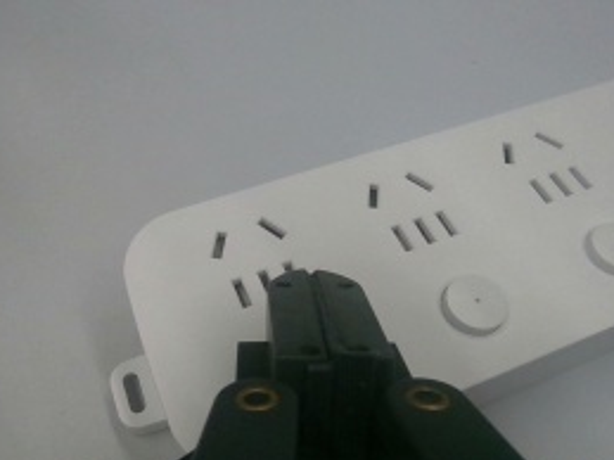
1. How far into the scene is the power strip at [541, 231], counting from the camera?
128 millimetres.
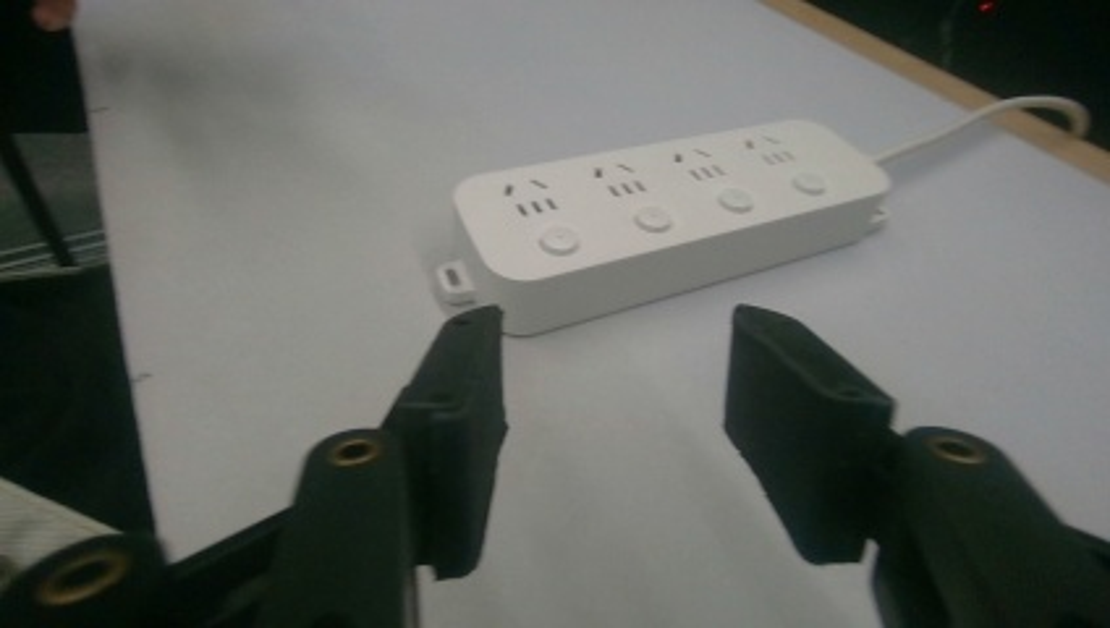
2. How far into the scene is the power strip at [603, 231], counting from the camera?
224 millimetres.
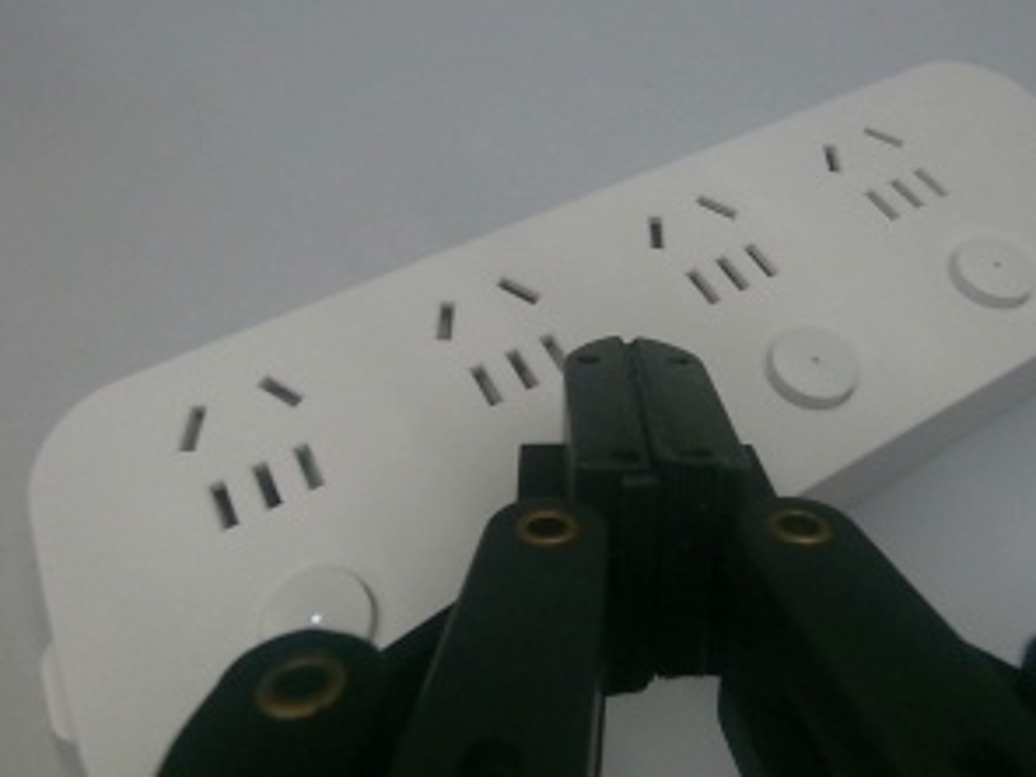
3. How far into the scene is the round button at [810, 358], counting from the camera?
123 millimetres.
